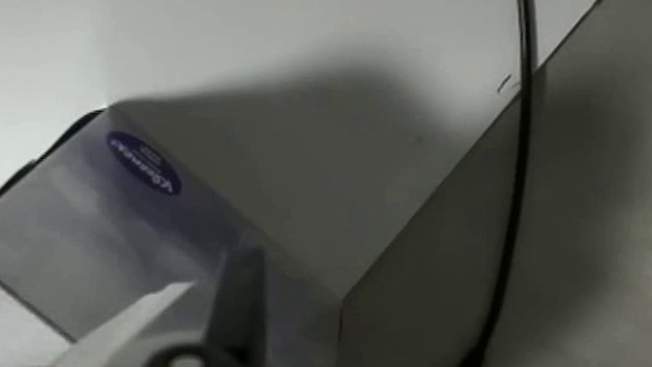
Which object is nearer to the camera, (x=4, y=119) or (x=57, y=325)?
(x=57, y=325)

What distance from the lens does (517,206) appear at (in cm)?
32.6

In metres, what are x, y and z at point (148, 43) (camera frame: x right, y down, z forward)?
(-0.063, -0.050, 0.317)

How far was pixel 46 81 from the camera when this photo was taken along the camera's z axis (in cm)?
32.4

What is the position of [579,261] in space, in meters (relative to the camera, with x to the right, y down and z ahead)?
(0.097, 0.030, 0.334)

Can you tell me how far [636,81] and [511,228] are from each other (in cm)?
6.9

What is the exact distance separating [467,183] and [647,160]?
66mm

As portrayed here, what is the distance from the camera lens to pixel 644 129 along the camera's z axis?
315mm

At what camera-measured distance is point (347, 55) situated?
1.030 feet

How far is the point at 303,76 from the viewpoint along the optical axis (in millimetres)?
318

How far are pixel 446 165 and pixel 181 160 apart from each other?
0.099m

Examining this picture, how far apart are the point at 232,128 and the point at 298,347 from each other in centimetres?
8.5

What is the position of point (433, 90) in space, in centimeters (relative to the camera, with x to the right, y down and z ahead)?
(3.9, -3.3, 31.6)

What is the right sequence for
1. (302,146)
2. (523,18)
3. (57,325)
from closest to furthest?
(57,325)
(523,18)
(302,146)

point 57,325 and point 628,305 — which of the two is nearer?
point 57,325

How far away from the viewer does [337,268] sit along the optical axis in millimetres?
343

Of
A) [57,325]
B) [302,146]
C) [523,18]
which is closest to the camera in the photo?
[57,325]

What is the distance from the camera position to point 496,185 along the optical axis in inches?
12.85

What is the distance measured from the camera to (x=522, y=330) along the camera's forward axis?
0.346 m

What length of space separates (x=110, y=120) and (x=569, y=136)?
0.164 m

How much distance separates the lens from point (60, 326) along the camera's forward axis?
206 mm

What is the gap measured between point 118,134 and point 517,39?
0.143 metres
